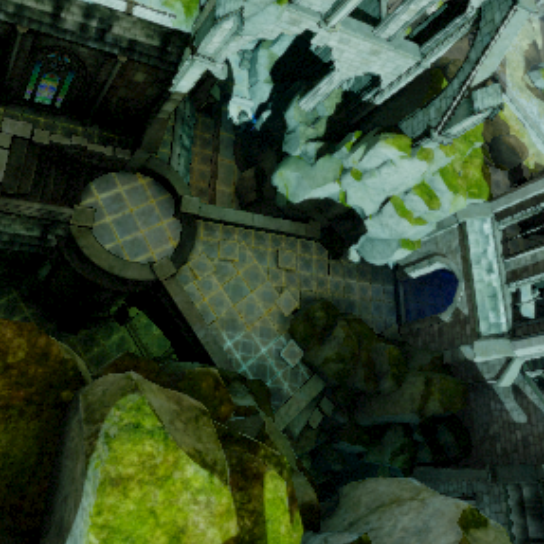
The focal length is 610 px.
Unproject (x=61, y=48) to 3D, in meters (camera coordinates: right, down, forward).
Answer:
(-7.99, -8.58, 22.67)

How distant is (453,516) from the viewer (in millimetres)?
17680

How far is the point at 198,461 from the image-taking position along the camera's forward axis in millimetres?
10315

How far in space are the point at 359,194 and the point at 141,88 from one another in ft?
40.1

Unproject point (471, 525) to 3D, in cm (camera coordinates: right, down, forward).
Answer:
(548, 664, 1778)

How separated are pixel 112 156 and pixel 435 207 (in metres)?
15.6

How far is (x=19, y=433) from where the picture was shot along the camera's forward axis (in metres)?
11.2

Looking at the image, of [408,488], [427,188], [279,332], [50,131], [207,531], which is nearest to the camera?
[207,531]

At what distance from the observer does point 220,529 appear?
32.9 feet

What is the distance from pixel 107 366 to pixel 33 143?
1437 cm

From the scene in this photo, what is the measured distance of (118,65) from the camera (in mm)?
23304

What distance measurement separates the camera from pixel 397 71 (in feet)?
96.9

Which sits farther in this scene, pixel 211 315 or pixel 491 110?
pixel 211 315

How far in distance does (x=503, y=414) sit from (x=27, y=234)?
75.8ft

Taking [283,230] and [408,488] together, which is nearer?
[408,488]

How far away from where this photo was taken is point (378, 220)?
1231 inches

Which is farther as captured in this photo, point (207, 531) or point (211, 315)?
point (211, 315)

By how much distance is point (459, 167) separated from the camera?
3005 cm

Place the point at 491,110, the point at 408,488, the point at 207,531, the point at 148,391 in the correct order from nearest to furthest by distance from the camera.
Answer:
the point at 207,531
the point at 148,391
the point at 408,488
the point at 491,110

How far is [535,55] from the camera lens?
58143mm

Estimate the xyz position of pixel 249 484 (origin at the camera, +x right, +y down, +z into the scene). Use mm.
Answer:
(-321, 3566, 11782)

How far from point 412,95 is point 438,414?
632 inches

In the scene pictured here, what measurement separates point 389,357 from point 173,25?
18393 millimetres
